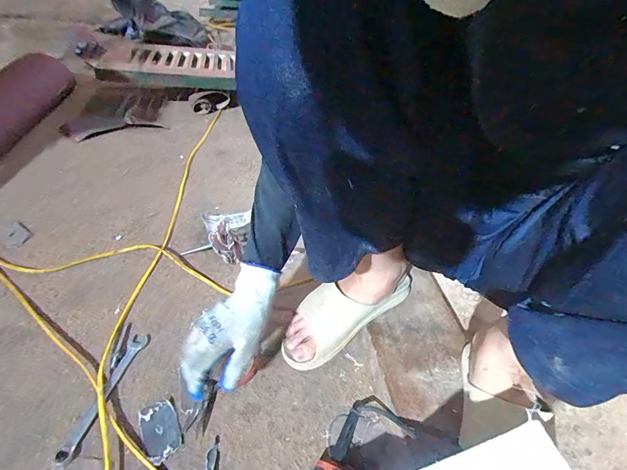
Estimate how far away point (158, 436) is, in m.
0.433
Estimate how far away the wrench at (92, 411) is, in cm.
46.7
